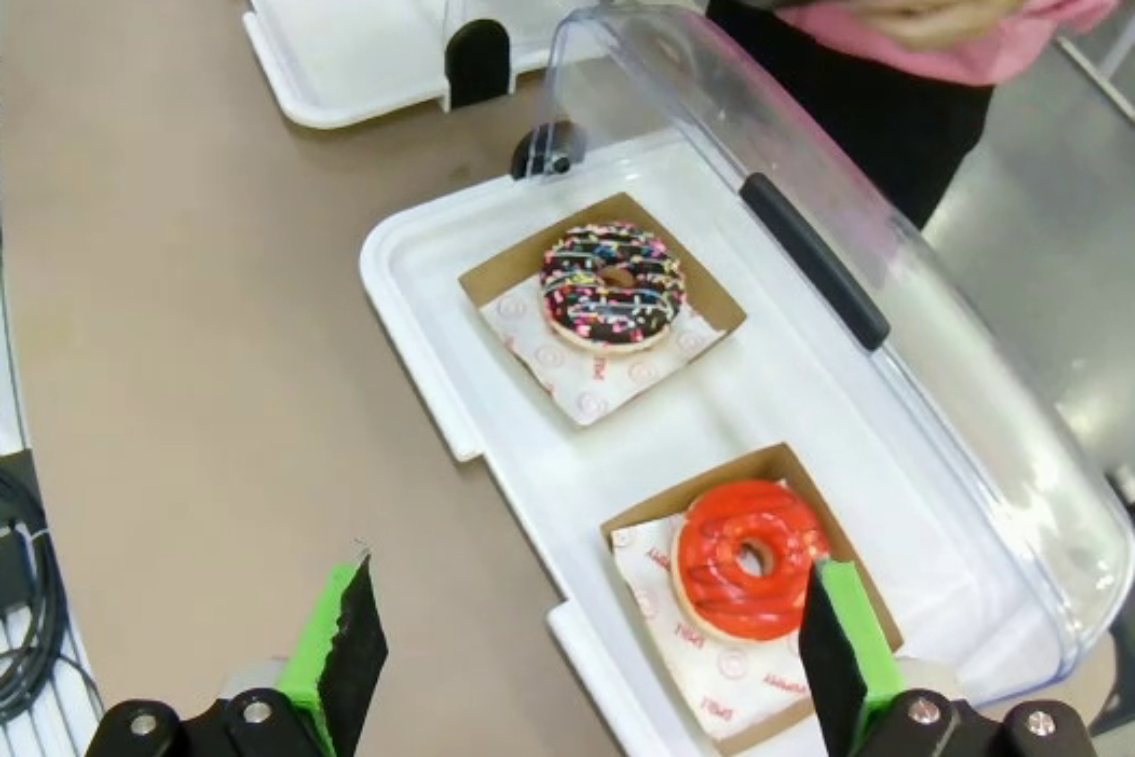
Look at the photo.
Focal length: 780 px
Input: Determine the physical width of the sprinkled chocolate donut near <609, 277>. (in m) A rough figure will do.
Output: About 0.09 m.
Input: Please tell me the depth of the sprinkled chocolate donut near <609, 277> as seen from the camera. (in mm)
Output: About 494 mm.
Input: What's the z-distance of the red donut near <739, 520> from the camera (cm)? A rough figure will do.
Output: About 42 cm.
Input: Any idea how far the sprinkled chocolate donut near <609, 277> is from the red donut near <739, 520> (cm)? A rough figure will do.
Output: About 17 cm.
